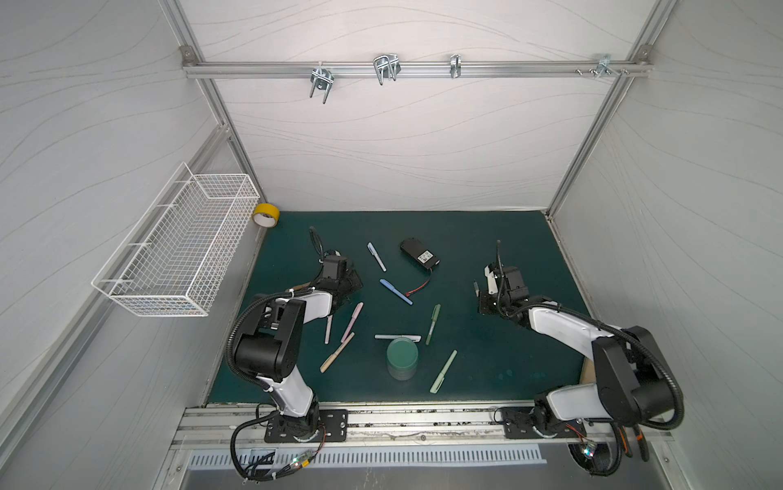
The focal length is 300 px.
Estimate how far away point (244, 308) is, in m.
0.971
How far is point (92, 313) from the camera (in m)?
0.521
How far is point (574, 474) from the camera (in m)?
0.707
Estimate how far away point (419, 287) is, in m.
1.011
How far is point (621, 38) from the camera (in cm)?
80.1
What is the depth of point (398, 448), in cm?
72.5
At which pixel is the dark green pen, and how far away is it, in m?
(434, 314), 0.942 m
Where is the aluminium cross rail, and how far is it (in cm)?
(190, 68), 78.2 cm
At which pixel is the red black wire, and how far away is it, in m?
(407, 294), 0.994 m
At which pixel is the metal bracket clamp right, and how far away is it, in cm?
(603, 65), 78.3 cm
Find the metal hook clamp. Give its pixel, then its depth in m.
(386, 65), 0.783 m
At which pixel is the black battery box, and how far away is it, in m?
(423, 257), 1.074 m
